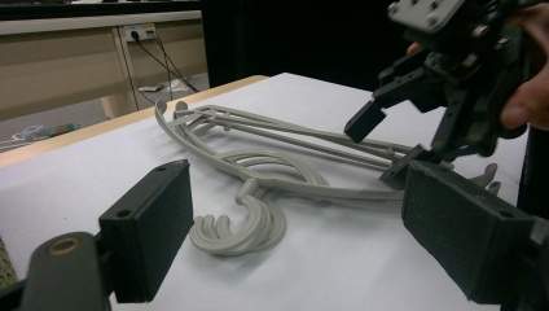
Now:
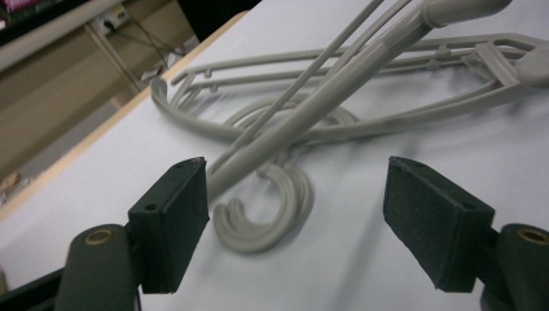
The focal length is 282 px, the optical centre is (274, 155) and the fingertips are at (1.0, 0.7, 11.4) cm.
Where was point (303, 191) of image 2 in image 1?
[277, 224]
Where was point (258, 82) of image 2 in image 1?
[262, 136]
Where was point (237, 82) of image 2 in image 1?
[247, 130]
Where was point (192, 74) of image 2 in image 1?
[213, 110]
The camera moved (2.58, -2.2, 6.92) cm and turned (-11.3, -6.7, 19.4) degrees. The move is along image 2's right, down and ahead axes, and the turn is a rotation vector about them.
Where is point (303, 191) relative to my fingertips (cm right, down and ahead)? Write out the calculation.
Match in image 1: (277, 224)
Lens distortion: small
Corrected for the turn = (277, 224) rotated by (11.3, 6.7, -19.4) degrees = (322, 158)
Disparity in y = 158 − 191 = -33 px
Pixels from centre = 158 − 155 = 3 px
Depth = (focal length × move down − pixels from centre × move ahead) / disparity = (282 × (-2.2) − 3 × 6.92) / (-33) = (-620.4 − 20.76) / (-33) = -641.16 / (-33) = 19.4 cm
Right of the camera = (x − centre x) × depth / focal length = (303 − 274) × 19.4 / 282 = 2.0 cm
Down from the camera = (y − centre y) × depth / focal length = (191 − 155) × 19.4 / 282 = 2.5 cm
Offset = (right, down, depth) − fingertips = (2.0, 2.5, 19.4) − (1.0, 0.7, 11.4) = (1.0, 1.8, 8.0) cm
Between the fingers? no
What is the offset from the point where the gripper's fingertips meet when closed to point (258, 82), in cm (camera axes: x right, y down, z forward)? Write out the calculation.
Match in image 1: (262, 136)
Lens distortion: small
Corrected for the turn = (262, 136) rotated by (11.3, 6.7, -19.4) degrees = (279, 79)
Disparity in x = 279 − 258 = 21 px
Pixels from centre = 279 − 274 = 5 px
Depth = (focal length × move right − pixels from centre × move ahead) / disparity = (282 × 2.58 − 5 × 6.92) / 21 = (727.56 − 34.6) / 21 = 692.96 / 21 = 33.0 cm
Right of the camera = (x − centre x) × depth / focal length = (258 − 274) × 33.0 / 282 = -1.9 cm
Down from the camera = (y − centre y) × depth / focal length = (82 − 155) × 33.0 / 282 = -8.5 cm
Offset = (right, down, depth) − fingertips = (-1.9, -8.5, 33.0) − (1.0, 0.7, 11.4) = (-2.9, -9.2, 21.6) cm
Between the fingers? no
